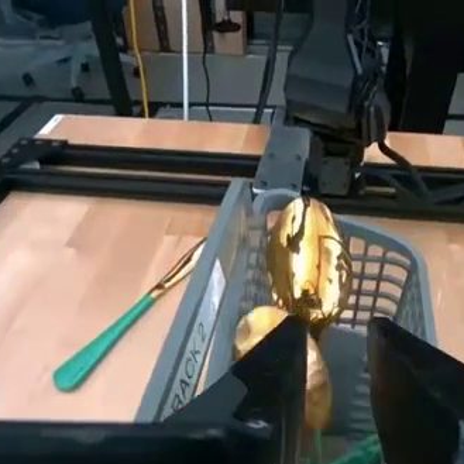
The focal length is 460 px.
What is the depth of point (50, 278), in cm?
41.5
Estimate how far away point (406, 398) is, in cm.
7.6
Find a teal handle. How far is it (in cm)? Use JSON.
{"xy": [71, 374], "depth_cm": 34.2}
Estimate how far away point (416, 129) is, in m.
0.813
